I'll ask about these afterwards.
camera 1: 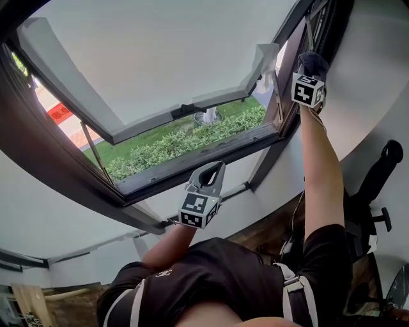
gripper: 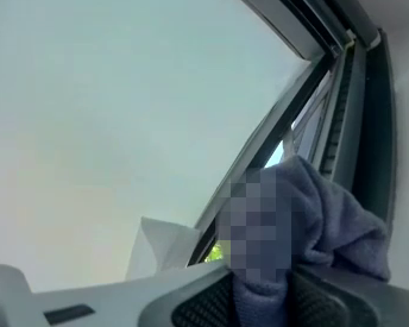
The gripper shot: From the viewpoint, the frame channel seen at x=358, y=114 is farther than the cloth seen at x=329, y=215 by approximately 7cm.
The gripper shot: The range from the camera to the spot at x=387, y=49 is 17cm.
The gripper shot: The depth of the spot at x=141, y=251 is 28cm.
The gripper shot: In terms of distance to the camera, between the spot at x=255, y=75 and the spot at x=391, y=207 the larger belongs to the spot at x=255, y=75.
